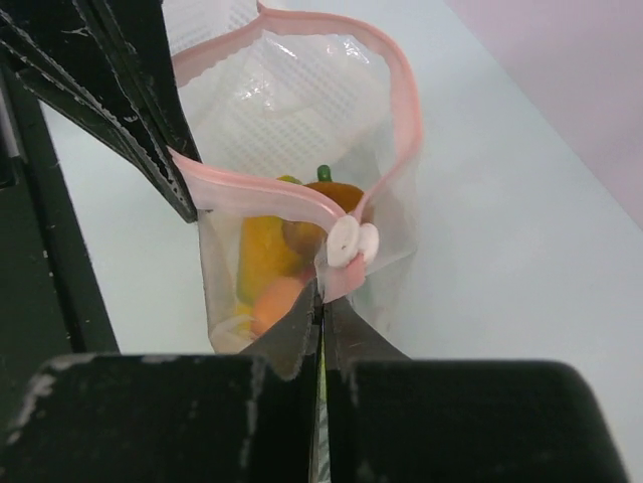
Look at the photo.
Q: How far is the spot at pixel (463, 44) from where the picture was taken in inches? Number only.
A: 27.2
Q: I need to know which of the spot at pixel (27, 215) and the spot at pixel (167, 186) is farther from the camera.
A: spot at pixel (27, 215)
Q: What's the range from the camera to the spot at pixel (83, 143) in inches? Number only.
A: 20.7
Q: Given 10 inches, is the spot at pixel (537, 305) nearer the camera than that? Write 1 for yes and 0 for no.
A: 0
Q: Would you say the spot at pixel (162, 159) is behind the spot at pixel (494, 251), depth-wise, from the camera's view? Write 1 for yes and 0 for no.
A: 0
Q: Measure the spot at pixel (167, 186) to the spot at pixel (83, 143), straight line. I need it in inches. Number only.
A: 19.0
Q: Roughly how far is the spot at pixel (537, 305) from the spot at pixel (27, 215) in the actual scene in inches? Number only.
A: 25.7
